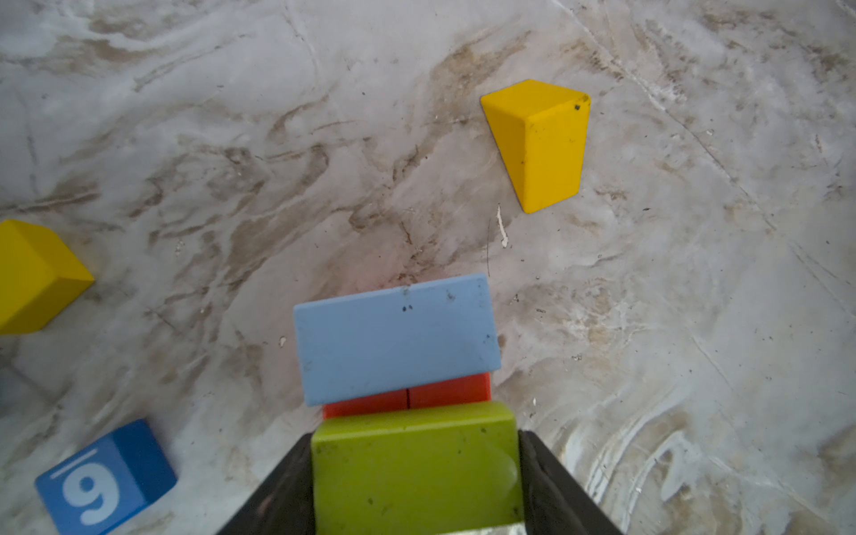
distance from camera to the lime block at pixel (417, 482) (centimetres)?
The lime block at pixel (417, 482) sits 8.4 cm from the camera.
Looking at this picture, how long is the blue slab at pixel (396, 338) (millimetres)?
The object referred to as the blue slab at pixel (396, 338) is roughly 60 mm long.
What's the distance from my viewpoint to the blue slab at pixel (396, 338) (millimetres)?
The blue slab at pixel (396, 338) sits 92 mm from the camera.
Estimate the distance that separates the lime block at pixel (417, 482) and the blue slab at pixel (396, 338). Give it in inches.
A straight line from the lime block at pixel (417, 482) to the blue slab at pixel (396, 338) would be 1.5 in long.
